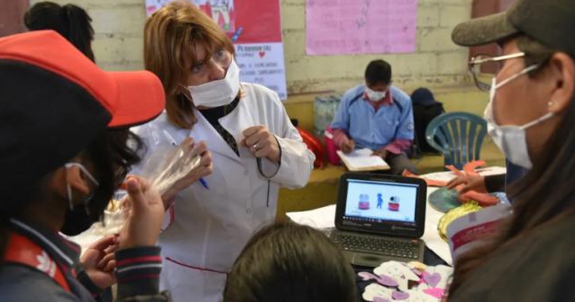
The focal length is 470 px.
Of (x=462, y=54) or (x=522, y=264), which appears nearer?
(x=522, y=264)

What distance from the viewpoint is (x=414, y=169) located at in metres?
3.54

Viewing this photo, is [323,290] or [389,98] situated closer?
[323,290]

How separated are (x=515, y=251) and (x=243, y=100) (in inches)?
45.2

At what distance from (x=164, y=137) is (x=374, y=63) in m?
2.32

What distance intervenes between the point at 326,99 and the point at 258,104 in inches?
94.8

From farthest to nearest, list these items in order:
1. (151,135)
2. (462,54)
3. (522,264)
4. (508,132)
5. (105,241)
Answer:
(462,54) > (151,135) > (105,241) > (508,132) > (522,264)

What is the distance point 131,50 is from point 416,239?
292cm

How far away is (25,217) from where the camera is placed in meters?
0.75

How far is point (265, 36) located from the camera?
12.9 ft

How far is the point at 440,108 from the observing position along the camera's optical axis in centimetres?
402

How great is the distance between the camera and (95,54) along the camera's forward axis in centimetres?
372

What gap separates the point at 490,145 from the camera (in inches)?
173

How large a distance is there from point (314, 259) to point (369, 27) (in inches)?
144

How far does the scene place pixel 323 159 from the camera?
12.6ft

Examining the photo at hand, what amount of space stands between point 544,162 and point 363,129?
3.01 meters

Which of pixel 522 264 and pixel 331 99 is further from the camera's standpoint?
pixel 331 99

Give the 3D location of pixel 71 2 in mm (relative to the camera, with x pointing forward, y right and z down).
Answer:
(3597, -1618, -1116)

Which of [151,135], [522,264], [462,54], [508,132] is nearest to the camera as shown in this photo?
[522,264]

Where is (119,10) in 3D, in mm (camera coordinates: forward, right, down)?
(3685, -1294, -1085)

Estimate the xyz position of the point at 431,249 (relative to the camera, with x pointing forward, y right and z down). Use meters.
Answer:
(1.66, 0.51, 0.34)

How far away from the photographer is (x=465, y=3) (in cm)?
438

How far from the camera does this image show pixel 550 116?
0.70m
